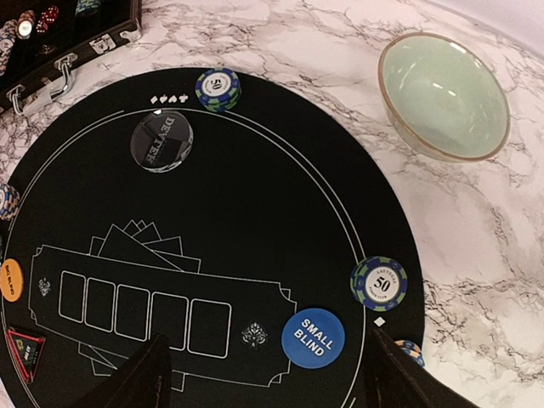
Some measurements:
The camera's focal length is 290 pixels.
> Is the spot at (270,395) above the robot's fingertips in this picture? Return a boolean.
false
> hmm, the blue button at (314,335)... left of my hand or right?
right
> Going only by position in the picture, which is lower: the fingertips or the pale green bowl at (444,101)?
the fingertips
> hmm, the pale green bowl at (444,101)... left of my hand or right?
right
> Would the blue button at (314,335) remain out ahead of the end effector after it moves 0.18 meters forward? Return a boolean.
false
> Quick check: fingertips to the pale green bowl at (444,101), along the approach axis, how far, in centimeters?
~17.2 centimeters
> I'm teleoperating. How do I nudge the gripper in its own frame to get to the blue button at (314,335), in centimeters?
right by 3.7 centimeters, down by 9.3 centimeters, forward by 7.9 centimeters
